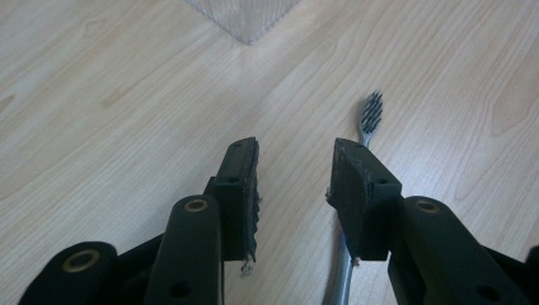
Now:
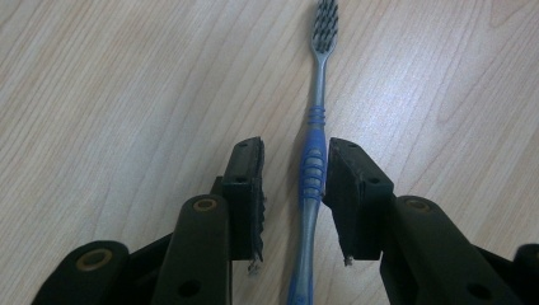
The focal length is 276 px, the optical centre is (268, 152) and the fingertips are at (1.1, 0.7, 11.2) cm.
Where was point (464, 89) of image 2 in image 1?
[475, 177]
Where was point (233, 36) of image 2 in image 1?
[301, 112]
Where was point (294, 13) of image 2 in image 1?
[347, 103]
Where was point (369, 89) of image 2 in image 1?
[400, 165]
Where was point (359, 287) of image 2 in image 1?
out of view
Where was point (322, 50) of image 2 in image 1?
[367, 130]
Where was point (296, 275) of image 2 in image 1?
out of view
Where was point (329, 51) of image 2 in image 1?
[373, 132]
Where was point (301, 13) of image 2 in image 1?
[353, 104]
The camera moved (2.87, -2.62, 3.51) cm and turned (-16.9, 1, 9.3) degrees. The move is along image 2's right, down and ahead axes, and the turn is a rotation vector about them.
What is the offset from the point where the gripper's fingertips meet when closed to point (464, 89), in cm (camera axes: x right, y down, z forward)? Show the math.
Match in image 1: (475, 177)
Lens distortion: small
Without the rotation = (475, 177) rotated by (16.9, -1, -9.3) degrees = (469, 61)
Parallax in y = 61 − 89 = -28 px
Pixels from centre = 61 − 152 = -91 px
Depth = (focal length × move down − pixels from centre × move ahead) ÷ parallax = (276 × (-2.62) − (-91) × 3.51) ÷ (-28) = (-723.12 − (-319.41)) ÷ (-28) = -403.71 ÷ (-28) = 14.4 cm
Right of the camera ≈ 10.4 cm
Down from the camera ≈ -3.3 cm
From the fingertips = (right, down, depth) − fingertips = (10.4, -3.3, 14.4) − (1.1, 0.7, 11.2) = (9.3, -4.0, 3.2) cm
If I closed now, would that point be between the fingertips? no
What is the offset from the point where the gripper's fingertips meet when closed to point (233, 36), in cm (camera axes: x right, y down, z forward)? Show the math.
Match in image 1: (301, 112)
Lens distortion: small
Without the rotation = (301, 112) rotated by (16.9, -1, -9.3) degrees = (284, 18)
Parallax in x = 284 − 233 = 51 px
Pixels from centre = 284 − 268 = 16 px
Depth = (focal length × move right − pixels from centre × move ahead) ÷ parallax = (276 × 2.87 − 16 × 3.51) ÷ 51 = (792.12 − 56.16) ÷ 51 = 735.96 ÷ 51 = 14.4 cm
Right of the camera = (x − centre x) × depth ÷ focal length = (233 − 268) × 14.4 ÷ 276 = -1.8 cm
Down from the camera = (y − centre y) × depth ÷ focal length = (36 − 152) × 14.4 ÷ 276 = -6.1 cm
From the fingertips = (right, down, depth) − fingertips = (-1.8, -6.1, 14.4) − (1.1, 0.7, 11.2) = (-2.9, -6.8, 3.2) cm
If I closed now, would that point be between the fingertips? no
